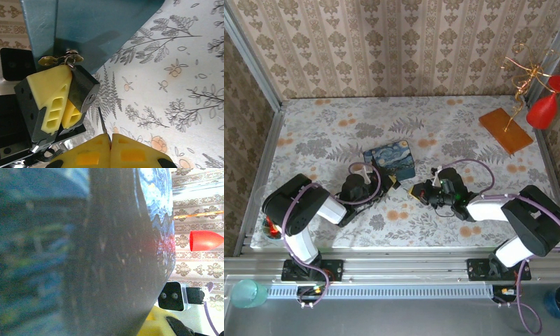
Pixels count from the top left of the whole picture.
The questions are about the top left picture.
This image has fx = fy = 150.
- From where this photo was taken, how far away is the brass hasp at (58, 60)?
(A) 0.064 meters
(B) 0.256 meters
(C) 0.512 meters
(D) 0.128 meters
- (D)
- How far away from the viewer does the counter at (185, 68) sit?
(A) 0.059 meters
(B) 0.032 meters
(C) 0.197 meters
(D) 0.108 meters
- (D)
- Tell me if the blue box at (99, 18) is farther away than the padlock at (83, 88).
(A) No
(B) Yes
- (A)
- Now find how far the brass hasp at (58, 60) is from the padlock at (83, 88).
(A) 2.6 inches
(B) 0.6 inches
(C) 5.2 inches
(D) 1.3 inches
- (D)
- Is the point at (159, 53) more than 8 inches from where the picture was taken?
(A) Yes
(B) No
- (B)
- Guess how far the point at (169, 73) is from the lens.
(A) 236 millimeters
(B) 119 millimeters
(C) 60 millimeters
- (B)
